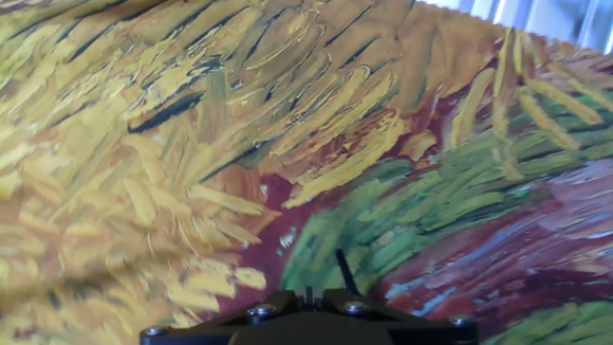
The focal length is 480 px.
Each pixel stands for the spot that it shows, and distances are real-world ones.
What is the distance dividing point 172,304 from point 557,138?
0.30 metres

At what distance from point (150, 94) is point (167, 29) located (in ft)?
0.16

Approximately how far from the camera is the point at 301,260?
13.58 inches

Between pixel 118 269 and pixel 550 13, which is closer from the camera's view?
pixel 550 13

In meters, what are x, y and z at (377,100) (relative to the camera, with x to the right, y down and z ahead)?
(0.051, -0.052, 0.341)

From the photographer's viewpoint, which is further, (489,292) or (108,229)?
(108,229)

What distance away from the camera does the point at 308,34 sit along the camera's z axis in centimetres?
34.3

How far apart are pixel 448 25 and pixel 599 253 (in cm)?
18.9

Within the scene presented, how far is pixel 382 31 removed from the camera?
340mm

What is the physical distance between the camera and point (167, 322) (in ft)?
1.17

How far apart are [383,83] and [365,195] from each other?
3.21 inches

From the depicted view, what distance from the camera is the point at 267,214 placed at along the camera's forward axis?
0.35 meters

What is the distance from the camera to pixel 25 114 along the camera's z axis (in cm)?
36.5

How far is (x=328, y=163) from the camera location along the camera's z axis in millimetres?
341

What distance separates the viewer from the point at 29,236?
364 mm

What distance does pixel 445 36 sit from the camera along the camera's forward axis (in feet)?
1.10

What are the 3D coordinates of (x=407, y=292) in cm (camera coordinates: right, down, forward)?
(7.2, 8.5, 33.9)

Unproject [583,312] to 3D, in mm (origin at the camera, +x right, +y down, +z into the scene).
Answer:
(191, 97, 328)

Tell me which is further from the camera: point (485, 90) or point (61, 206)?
point (61, 206)

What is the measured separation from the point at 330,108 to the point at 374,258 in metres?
0.11

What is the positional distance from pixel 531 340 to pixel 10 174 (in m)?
0.40
